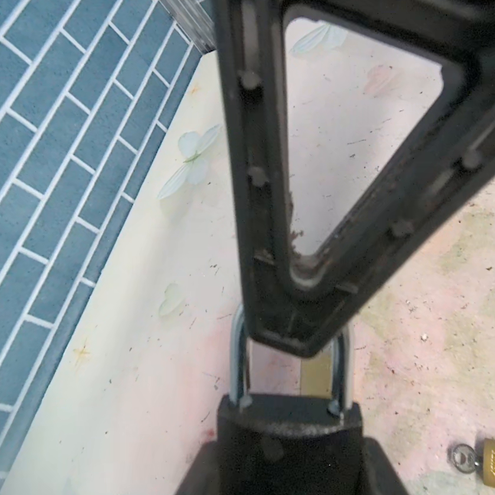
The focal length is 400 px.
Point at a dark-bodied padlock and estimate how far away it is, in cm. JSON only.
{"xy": [292, 441], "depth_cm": 8.3}
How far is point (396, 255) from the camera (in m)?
0.071
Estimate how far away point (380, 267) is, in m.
0.073
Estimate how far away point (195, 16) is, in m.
0.649
